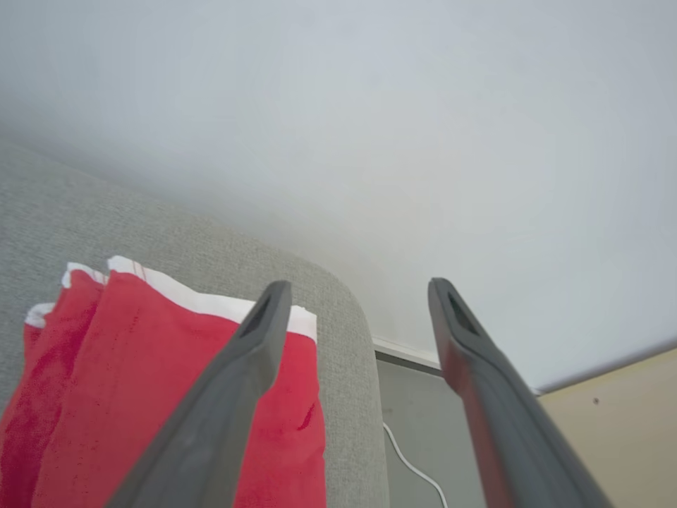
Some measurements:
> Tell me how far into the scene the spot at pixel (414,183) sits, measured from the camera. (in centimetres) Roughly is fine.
38 centimetres
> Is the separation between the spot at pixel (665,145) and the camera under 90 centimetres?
Yes
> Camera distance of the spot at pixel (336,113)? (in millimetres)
334 millimetres
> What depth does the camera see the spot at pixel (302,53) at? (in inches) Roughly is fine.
12 inches
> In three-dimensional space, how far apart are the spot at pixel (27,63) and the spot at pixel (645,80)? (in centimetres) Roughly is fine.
56 centimetres
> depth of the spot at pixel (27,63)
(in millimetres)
309 millimetres
